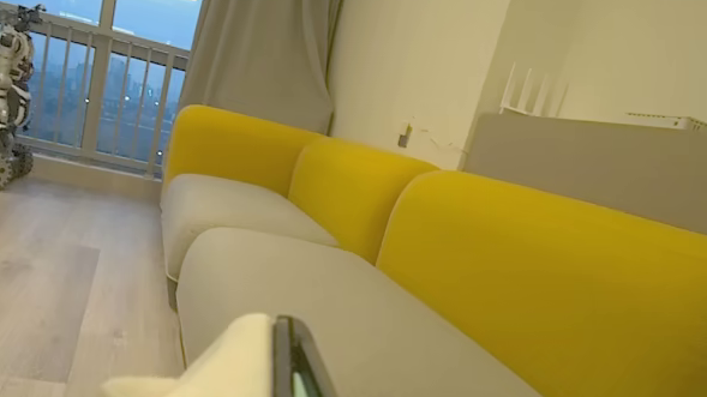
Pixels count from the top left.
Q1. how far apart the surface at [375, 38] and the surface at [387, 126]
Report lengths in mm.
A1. I get 659 mm.

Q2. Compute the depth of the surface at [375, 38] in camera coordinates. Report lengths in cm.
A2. Roughly 334.7 cm from the viewpoint.

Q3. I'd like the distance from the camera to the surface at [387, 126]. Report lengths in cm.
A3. 293.8 cm.

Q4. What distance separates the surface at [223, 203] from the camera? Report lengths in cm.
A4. It's 210.8 cm away.

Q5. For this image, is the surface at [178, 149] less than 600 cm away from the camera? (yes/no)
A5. yes

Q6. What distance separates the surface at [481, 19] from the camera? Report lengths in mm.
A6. The depth is 2393 mm.

